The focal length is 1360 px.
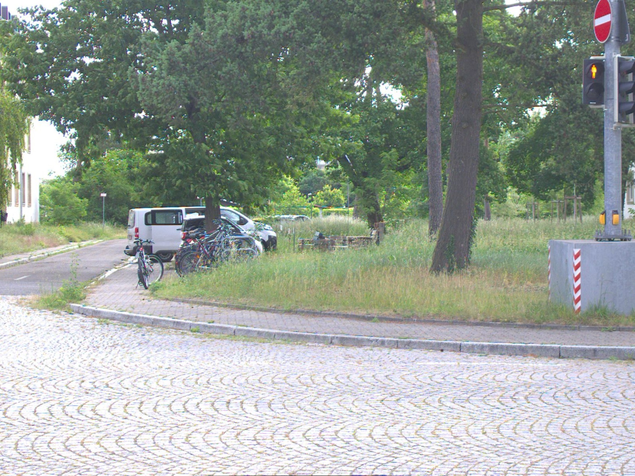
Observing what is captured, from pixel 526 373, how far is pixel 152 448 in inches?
205

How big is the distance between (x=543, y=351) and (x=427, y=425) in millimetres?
6083

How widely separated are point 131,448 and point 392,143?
50.2 meters

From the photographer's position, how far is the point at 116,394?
37.3 feet

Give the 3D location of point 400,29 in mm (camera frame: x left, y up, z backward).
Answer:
(-1307, 3269, -21486)

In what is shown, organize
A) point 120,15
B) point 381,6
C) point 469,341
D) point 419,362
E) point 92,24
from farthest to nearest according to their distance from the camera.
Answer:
point 92,24 → point 120,15 → point 381,6 → point 469,341 → point 419,362

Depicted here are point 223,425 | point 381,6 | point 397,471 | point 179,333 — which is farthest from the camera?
point 381,6

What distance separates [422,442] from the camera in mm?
8968

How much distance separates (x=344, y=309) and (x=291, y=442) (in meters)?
10.4

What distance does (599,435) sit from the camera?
9347mm

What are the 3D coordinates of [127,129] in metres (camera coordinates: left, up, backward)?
(5.57, 3.18, -39.92)

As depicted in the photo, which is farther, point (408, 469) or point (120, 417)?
point (120, 417)

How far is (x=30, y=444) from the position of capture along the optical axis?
907 centimetres

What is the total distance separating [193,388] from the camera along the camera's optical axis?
1161 cm

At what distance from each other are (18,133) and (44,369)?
115 ft

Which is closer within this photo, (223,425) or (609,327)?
(223,425)

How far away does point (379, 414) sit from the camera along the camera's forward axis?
10214mm

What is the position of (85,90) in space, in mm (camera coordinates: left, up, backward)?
(6358, 4020, -37108)

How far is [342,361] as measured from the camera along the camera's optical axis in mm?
14078

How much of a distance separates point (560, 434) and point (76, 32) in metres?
29.9

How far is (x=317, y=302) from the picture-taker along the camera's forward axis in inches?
806

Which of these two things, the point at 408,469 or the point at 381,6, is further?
the point at 381,6

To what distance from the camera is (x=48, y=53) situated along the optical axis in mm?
36941
